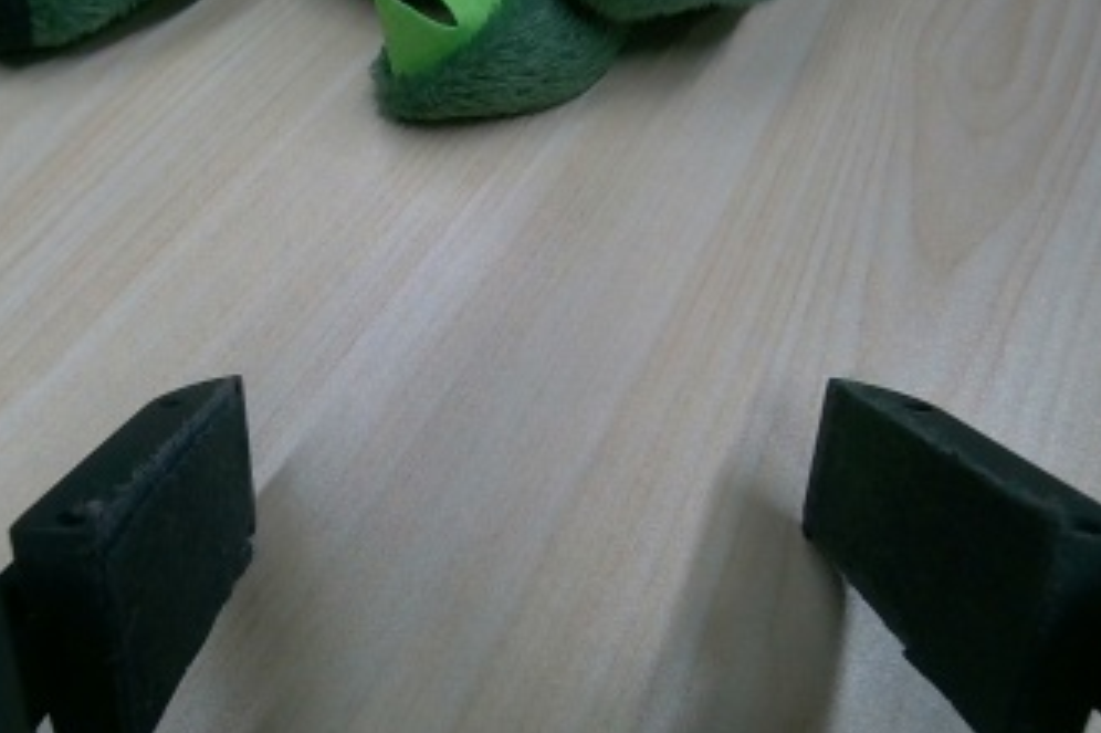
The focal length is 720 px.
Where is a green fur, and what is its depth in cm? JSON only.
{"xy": [542, 51], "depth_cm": 13.5}
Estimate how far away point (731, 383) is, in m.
0.114
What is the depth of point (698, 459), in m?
0.108
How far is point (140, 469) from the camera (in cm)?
6.5
